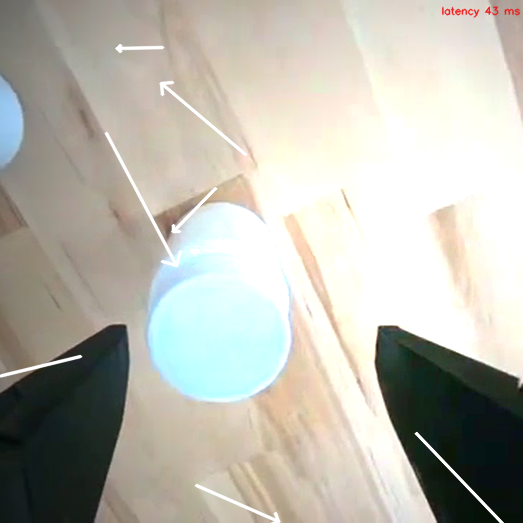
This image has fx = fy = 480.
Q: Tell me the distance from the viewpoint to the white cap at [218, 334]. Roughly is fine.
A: Approximately 5 inches.
